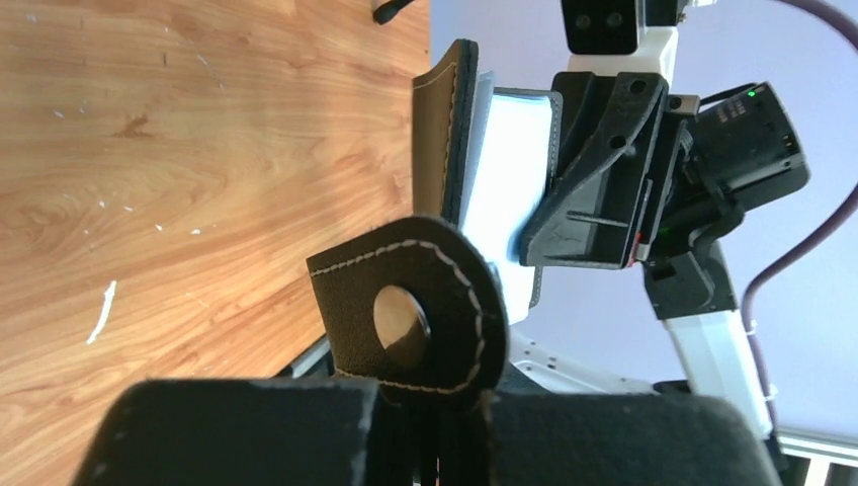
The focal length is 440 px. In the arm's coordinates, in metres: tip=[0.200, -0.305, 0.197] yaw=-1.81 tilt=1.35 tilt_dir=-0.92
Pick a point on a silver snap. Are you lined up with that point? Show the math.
Silver snap: pixel (398, 313)
Spot straight below the gripper: (65, 274)
Offset right in the picture ≈ -0.067 m, ignoring height (the point only appears right of the landing spot because of the viewpoint)
Offset up in the picture ≈ 0.007 m, ignoring height (the point only appears below the landing spot because of the viewpoint)
Picture right, in the arm's axes = (cos(yaw), sin(yaw)) = (cos(-1.81), sin(-1.81)) = (-0.237, -0.972)
Picture up, in the arm's axes = (-sin(yaw), cos(yaw)) = (0.972, -0.237)
Move = offset right × picture right + offset up × picture up = -0.067 × (-0.237, -0.972) + 0.007 × (0.972, -0.237) = (0.023, 0.063) m
Target = tip + move = (0.200, -0.305) + (0.023, 0.063) = (0.223, -0.242) m
Distance to move = √(0.023² + 0.063²) = 0.067 m
Lined up (within 0.02 m)? 0.067 ≥ 0.02, so no
